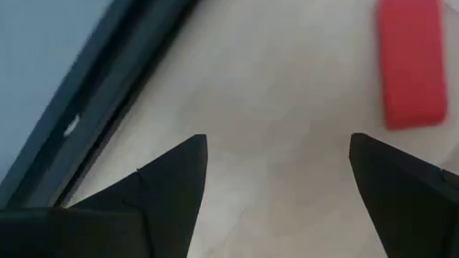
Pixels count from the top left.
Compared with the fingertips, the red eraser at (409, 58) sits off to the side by 42 mm right.
